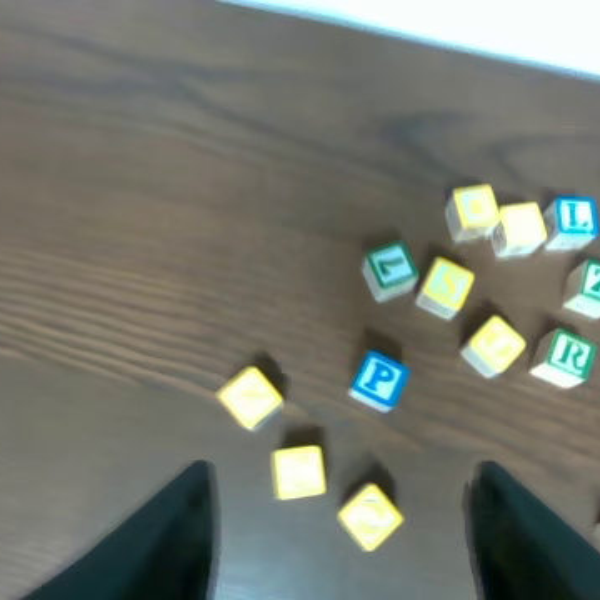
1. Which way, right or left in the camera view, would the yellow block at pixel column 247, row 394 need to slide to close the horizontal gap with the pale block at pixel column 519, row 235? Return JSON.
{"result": "right"}
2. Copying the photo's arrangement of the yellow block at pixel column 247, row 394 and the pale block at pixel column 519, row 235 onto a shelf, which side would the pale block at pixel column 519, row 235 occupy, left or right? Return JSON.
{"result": "right"}
